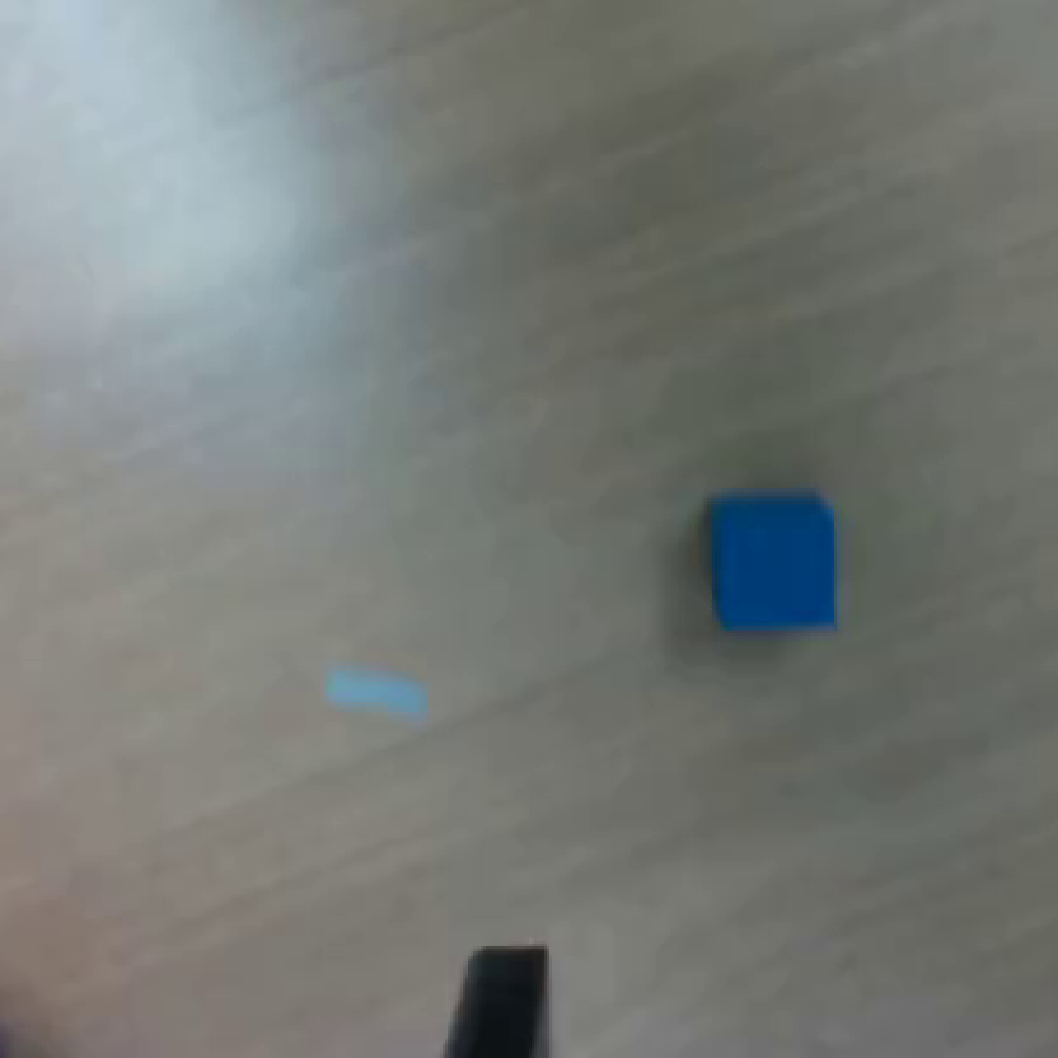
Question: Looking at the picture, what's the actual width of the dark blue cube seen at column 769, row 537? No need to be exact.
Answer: 26 millimeters

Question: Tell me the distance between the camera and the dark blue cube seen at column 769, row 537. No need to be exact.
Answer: 335 millimeters

